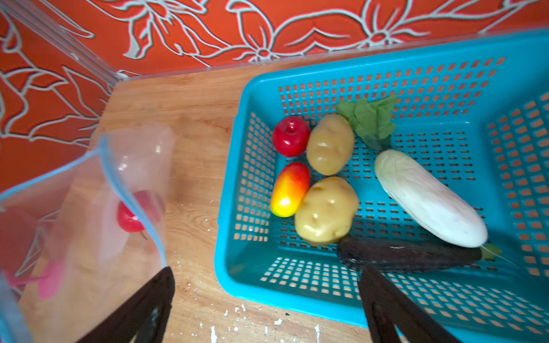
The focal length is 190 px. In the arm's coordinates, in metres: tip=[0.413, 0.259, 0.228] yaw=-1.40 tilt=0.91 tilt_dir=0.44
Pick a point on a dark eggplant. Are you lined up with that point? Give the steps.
Dark eggplant: at (407, 255)
Where the gripper would land if lowered straight down: (312, 259)
Offset right in the picture ~ 0.109 m
Offset up in the picture ~ 0.004 m
Picture right, in the arm's axes = (cos(yaw), sin(yaw)) = (cos(-1.40), sin(-1.40)) = (0.170, -0.985)
Picture up, in the arm's axes = (-sin(yaw), cos(yaw)) = (0.985, 0.170)
Move = offset right * picture right + offset up * picture up = 0.109 * (0.170, -0.985) + 0.004 * (0.985, 0.170) = (0.022, -0.107) m
Goal = tip + move = (0.413, 0.259) + (0.022, -0.107) = (0.435, 0.152) m
Distance to move = sqrt(0.022**2 + (-0.107)**2) = 0.109 m
Lined up (within 0.02 m)? 0.109 >= 0.02, so no
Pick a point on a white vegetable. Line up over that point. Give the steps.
White vegetable: at (427, 197)
Where the gripper would land if lowered straight down: (312, 259)
Offset right in the picture ~ 0.138 m
Offset up in the picture ~ 0.060 m
Picture right, in the arm's axes = (cos(yaw), sin(yaw)) = (cos(-1.40), sin(-1.40)) = (0.170, -0.985)
Picture up, in the arm's axes = (-sin(yaw), cos(yaw)) = (0.985, 0.170)
Move = offset right * picture right + offset up * picture up = 0.138 * (0.170, -0.985) + 0.060 * (0.985, 0.170) = (0.083, -0.126) m
Goal = tip + move = (0.413, 0.259) + (0.083, -0.126) = (0.496, 0.133) m
Distance to move = sqrt(0.083**2 + (-0.126)**2) = 0.151 m
Already lined up (within 0.02 m)? 0.151 >= 0.02, so no
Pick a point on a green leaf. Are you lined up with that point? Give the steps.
Green leaf: at (371, 119)
Where the gripper would land if lowered straight down: (312, 259)
Offset right in the picture ~ 0.104 m
Offset up in the picture ~ 0.174 m
Picture right, in the arm's axes = (cos(yaw), sin(yaw)) = (cos(-1.40), sin(-1.40)) = (0.170, -0.985)
Picture up, in the arm's axes = (-sin(yaw), cos(yaw)) = (0.985, 0.170)
Move = offset right * picture right + offset up * picture up = 0.104 * (0.170, -0.985) + 0.174 * (0.985, 0.170) = (0.189, -0.073) m
Goal = tip + move = (0.413, 0.259) + (0.189, -0.073) = (0.602, 0.186) m
Distance to move = sqrt(0.189**2 + (-0.073)**2) = 0.203 m
Lined up (within 0.02 m)? 0.203 >= 0.02, so no
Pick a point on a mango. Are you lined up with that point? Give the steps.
Mango: at (289, 190)
Where the gripper would land if lowered straight down: (312, 259)
Offset right in the picture ~ -0.020 m
Offset up in the picture ~ 0.085 m
Picture right, in the arm's axes = (cos(yaw), sin(yaw)) = (cos(-1.40), sin(-1.40)) = (0.170, -0.985)
Picture up, in the arm's axes = (-sin(yaw), cos(yaw)) = (0.985, 0.170)
Move = offset right * picture right + offset up * picture up = -0.020 * (0.170, -0.985) + 0.085 * (0.985, 0.170) = (0.080, 0.034) m
Goal = tip + move = (0.413, 0.259) + (0.080, 0.034) = (0.493, 0.293) m
Distance to move = sqrt(0.080**2 + 0.034**2) = 0.087 m
Lined up (within 0.02 m)? 0.087 >= 0.02, so no
